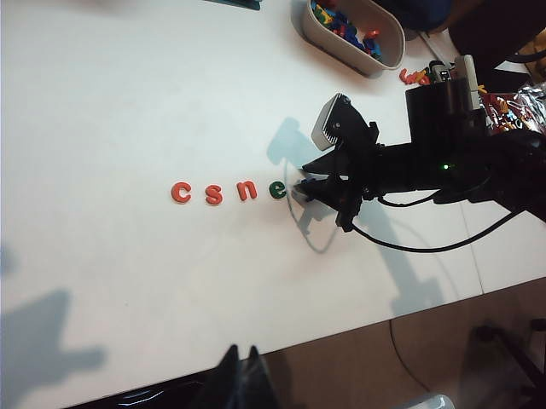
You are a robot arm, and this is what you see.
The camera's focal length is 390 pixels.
Depth order question: does point (513, 161) come after point (513, 31) going away from the camera?
(a) No
(b) Yes
=> a
Depth order question: does point (350, 313) come after point (380, 85) going away from the camera?
(a) Yes
(b) No
=> b
Depth order question: does point (451, 175) come after point (252, 295) going away from the camera?
(a) Yes
(b) No
=> b
How far into the scene is point (285, 188), counting from the camera?
(a) 53.1 centimetres
(b) 108.7 centimetres
(c) 222.7 centimetres
=> a
how far away is point (350, 313) from point (380, 85)
(a) 27.1 centimetres
(b) 18.8 centimetres
(c) 39.2 centimetres
=> c
dist point (513, 31) to point (513, 161)?
(a) 56.4 centimetres
(b) 21.9 centimetres
(c) 35.1 centimetres
=> a
